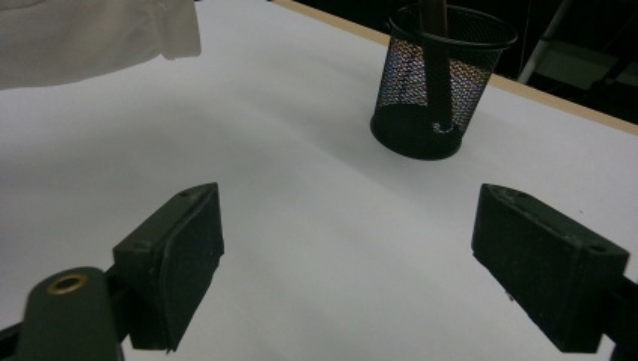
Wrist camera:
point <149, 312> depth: 6 centimetres
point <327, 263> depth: 19 centimetres
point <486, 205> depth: 9 centimetres
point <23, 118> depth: 27 centimetres
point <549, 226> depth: 7 centimetres
